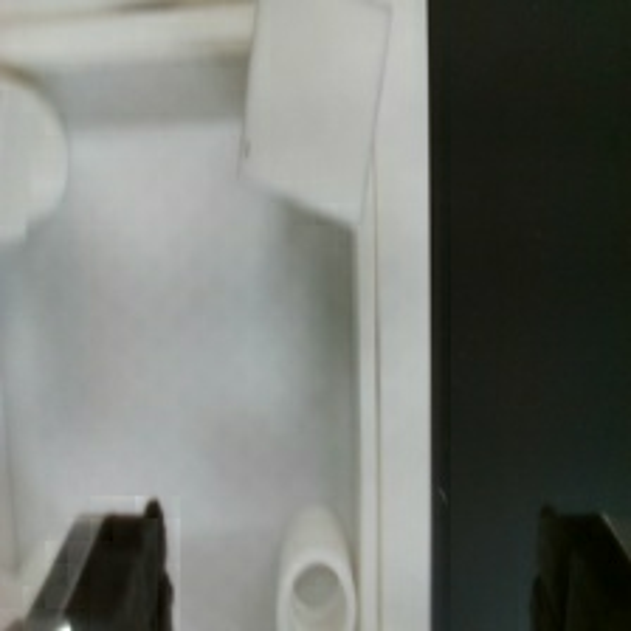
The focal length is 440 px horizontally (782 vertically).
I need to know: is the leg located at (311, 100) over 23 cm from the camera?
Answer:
no
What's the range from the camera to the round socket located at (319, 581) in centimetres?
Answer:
20.3
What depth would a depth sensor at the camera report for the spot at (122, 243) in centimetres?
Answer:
19.2
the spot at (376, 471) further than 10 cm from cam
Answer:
yes
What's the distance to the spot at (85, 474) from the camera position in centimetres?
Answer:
20.0
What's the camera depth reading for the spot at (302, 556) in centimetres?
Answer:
19.3
